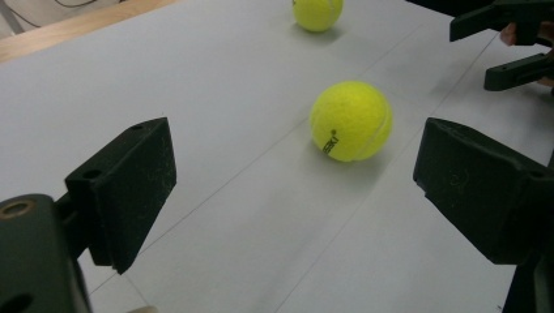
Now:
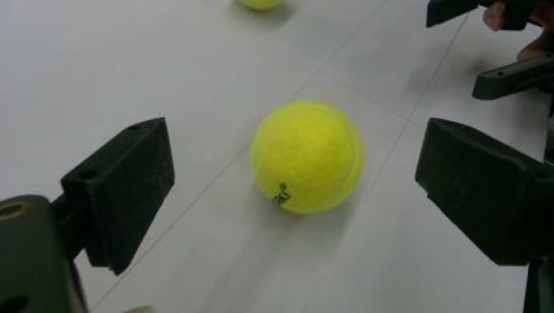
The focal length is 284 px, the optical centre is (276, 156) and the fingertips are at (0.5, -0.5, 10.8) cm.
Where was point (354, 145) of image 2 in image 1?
[385, 108]
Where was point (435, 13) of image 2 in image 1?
[457, 30]
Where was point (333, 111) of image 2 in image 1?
[372, 87]
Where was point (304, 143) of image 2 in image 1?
[350, 101]
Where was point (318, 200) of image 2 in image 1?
[357, 143]
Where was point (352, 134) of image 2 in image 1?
[384, 101]
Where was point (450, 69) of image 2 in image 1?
[472, 80]
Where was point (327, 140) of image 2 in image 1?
[366, 100]
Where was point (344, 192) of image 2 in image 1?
[377, 141]
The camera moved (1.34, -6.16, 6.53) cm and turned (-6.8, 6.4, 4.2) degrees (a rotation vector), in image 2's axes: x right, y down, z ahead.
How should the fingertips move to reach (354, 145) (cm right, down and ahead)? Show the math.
In image 1: (385, 108)
Lens distortion: small
Without the rotation = (385, 108) rotated by (6.8, -6.4, -4.2) degrees = (348, 68)
Parallax in y = 68 - 145 = -77 px
Pixels from centre = 68 - 156 = -88 px
Depth = (focal length × move down - pixels from centre × move ahead) / parallax = (284 × (-6.16) - (-88) × 6.53) / (-77) = (-1749.44 - (-574.64)) / (-77) = -1174.8 / (-77) = 15.3 cm
Right of the camera = (x - centre x) × depth / focal length = (354 - 276) × 15.3 / 284 = 4.2 cm
Down from the camera = (y - centre y) × depth / focal length = (145 - 156) × 15.3 / 284 = -0.6 cm
From the fingertips = (right, down, depth) - fingertips = (4.2, -0.6, 15.3) - (0.5, -0.5, 10.8) = (3.7, -0.1, 4.5) cm
Between the fingers? no
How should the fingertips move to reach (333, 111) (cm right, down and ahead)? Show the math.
In image 1: (372, 87)
Lens distortion: small
Without the rotation = (372, 87) rotated by (6.8, -6.4, -4.2) degrees = (334, 47)
Parallax in y = 47 - 111 = -64 px
Pixels from centre = 47 - 156 = -109 px
Depth = (focal length × move down - pixels from centre × move ahead) / parallax = (284 × (-6.16) - (-109) × 6.53) / (-64) = (-1749.44 - (-711.77)) / (-64) = -1037.67 / (-64) = 16.2 cm
Right of the camera = (x - centre x) × depth / focal length = (333 - 276) × 16.2 / 284 = 3.3 cm
Down from the camera = (y - centre y) × depth / focal length = (111 - 156) × 16.2 / 284 = -2.6 cm
From the fingertips = (right, down, depth) - fingertips = (3.3, -2.6, 16.2) - (0.5, -0.5, 10.8) = (2.8, -2.1, 5.4) cm
Between the fingers? no
